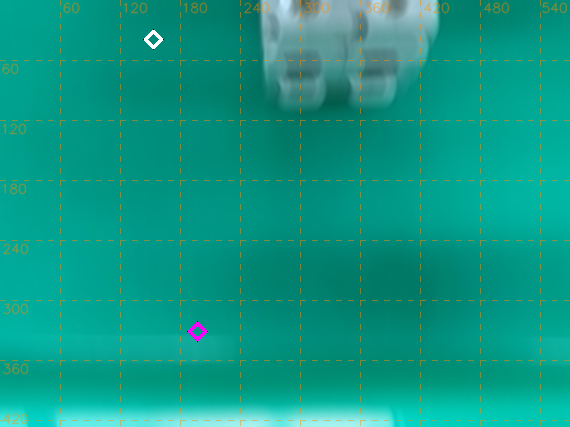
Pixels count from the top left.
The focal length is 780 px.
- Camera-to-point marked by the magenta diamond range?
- 19.0 centimeters
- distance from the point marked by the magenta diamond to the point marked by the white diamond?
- 7.8 centimeters
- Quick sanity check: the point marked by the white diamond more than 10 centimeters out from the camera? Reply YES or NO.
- YES
